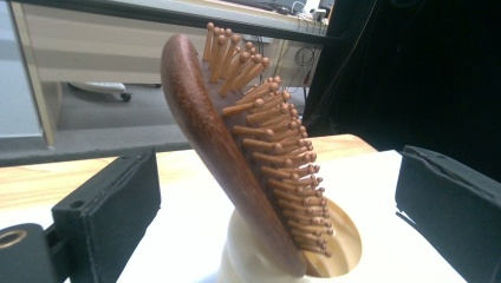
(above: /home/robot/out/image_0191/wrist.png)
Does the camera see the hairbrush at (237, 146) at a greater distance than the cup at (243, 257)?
no

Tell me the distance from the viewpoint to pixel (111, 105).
63.8 inches

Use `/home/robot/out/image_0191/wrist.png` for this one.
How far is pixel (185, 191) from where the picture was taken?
12.2 inches

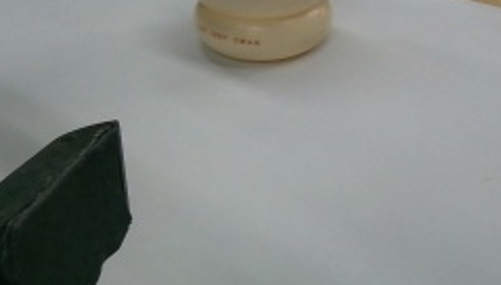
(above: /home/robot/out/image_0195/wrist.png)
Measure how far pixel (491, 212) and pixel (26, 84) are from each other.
11.6 inches

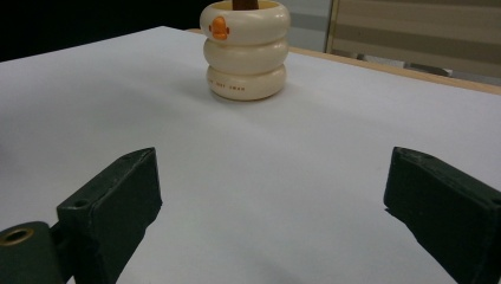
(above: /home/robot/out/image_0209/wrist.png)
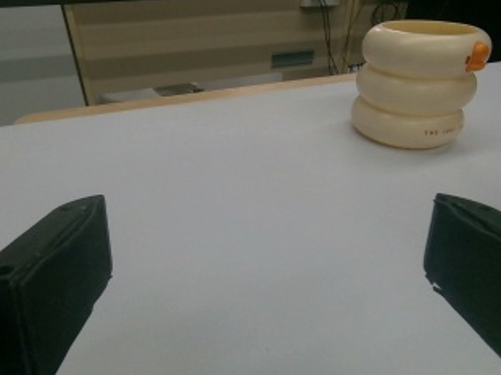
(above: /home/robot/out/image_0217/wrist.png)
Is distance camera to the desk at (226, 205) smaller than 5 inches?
no

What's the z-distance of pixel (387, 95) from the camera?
12.4 inches

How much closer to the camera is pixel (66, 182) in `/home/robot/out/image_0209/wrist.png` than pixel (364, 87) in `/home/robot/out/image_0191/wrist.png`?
46.3 inches

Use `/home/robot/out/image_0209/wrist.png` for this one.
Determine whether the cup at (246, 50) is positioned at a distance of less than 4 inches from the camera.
no

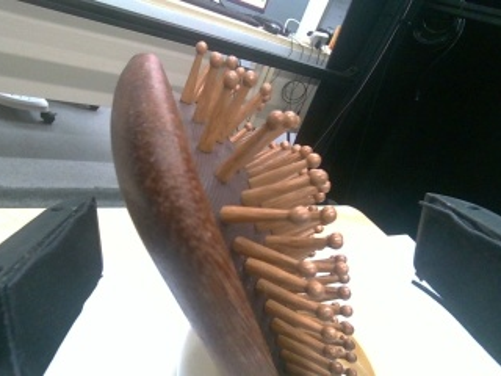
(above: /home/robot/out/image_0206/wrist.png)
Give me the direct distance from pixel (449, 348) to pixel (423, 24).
48.2 inches

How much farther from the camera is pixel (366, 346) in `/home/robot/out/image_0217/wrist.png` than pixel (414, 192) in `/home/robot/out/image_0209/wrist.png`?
3.2 inches

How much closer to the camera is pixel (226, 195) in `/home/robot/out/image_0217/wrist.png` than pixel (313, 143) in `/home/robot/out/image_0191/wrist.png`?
9.4 inches

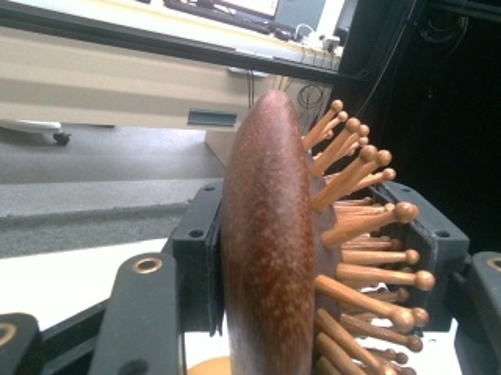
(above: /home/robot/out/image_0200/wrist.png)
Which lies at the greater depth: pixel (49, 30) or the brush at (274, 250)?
pixel (49, 30)

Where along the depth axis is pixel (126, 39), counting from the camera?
32.7 inches

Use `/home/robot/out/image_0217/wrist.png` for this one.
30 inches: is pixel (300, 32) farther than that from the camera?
yes

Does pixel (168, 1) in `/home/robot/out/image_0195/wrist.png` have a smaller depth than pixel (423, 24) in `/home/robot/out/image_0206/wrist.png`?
yes

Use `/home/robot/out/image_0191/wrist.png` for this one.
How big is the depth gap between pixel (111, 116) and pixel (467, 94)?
18.7 inches

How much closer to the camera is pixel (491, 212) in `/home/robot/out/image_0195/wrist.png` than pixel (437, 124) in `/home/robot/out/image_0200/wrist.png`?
41.6 inches

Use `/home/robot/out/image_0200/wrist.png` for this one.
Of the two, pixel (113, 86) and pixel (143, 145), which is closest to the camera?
pixel (113, 86)

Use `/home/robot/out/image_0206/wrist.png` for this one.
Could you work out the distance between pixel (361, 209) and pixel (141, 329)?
56.6 inches

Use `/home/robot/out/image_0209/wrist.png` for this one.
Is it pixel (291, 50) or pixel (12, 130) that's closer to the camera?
pixel (12, 130)

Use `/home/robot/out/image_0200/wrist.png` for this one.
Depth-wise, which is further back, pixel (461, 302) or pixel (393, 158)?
pixel (393, 158)

